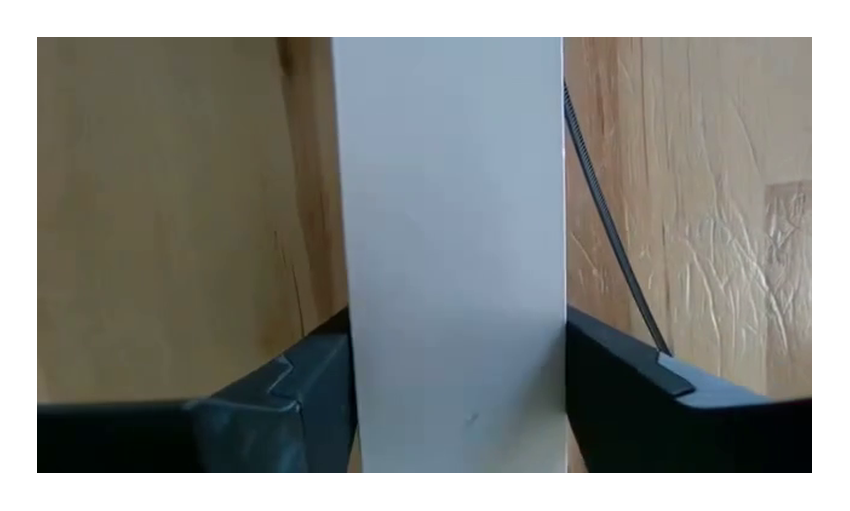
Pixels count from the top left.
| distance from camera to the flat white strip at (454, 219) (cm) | 8.1 |
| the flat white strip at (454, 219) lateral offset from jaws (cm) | 0.5 left |
